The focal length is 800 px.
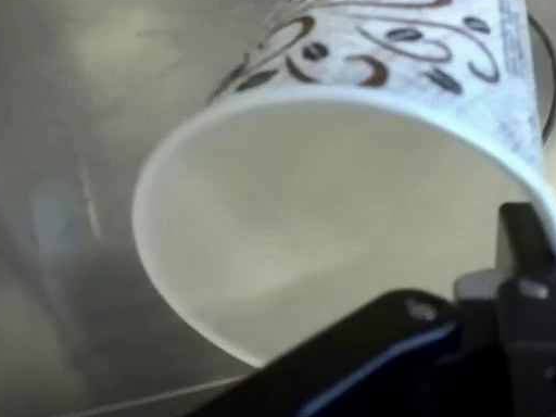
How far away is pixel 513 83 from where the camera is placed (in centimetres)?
15.0

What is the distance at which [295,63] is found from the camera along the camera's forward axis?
142mm

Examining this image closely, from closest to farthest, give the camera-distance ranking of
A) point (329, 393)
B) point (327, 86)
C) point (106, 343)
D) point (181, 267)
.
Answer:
point (329, 393), point (327, 86), point (181, 267), point (106, 343)

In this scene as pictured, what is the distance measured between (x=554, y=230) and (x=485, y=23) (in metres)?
0.05

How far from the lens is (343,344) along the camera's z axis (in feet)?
0.37

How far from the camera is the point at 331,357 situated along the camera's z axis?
0.11m

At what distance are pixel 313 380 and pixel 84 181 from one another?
0.29 metres

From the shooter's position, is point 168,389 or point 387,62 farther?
point 168,389

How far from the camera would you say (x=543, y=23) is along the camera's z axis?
333 millimetres

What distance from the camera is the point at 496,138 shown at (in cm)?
13.3

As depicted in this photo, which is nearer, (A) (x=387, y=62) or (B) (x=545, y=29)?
(A) (x=387, y=62)

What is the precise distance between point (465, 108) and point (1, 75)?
0.26 meters

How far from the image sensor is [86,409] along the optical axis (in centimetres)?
46.5

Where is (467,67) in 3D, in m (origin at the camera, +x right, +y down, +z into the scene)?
(0.035, -0.026, 0.142)

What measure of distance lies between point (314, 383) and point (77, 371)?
1.204 ft

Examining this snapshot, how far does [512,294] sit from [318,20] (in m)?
0.07

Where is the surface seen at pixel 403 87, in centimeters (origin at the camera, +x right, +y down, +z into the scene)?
(2.1, -2.0, 13.1)

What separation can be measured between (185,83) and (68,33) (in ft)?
0.16

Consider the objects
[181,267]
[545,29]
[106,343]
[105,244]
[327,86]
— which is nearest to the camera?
[327,86]

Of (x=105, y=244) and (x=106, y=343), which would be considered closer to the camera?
(x=105, y=244)

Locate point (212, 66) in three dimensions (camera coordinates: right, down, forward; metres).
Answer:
(-0.027, -0.060, 0.344)

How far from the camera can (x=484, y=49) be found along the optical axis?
15.1 centimetres

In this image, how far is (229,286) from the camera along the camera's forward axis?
0.17 meters
